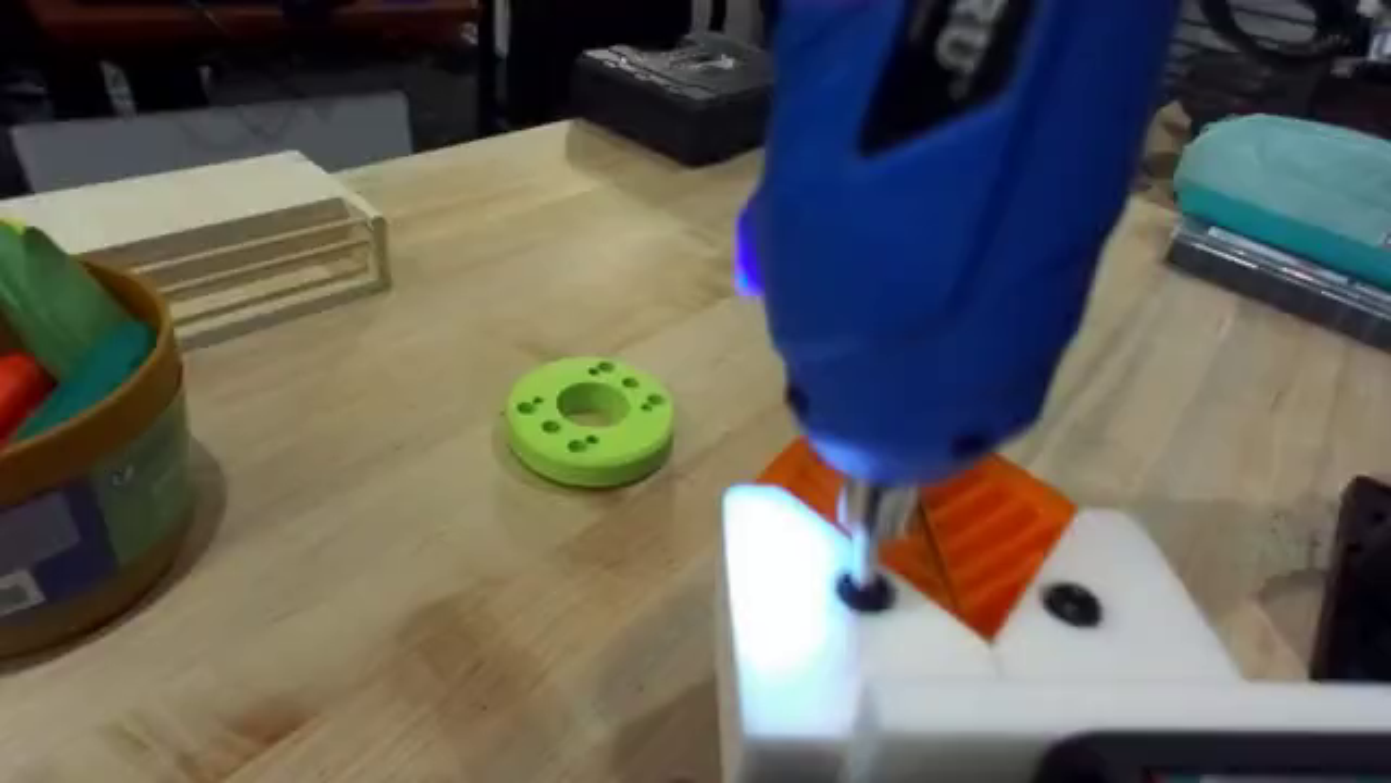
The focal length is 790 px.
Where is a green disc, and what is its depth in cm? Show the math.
Position in the image: (592, 412)
Edges: (507, 421), (672, 421)
Size in pixels = 672 − 507 = 165 px
Actual size ≈ 8.4 cm
Depth = focal length × actual size / size in pixels = 790 × 8.4 / 165 = 40.2 cm
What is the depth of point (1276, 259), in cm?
67.4
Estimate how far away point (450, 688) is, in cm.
30.1
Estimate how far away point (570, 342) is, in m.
0.491
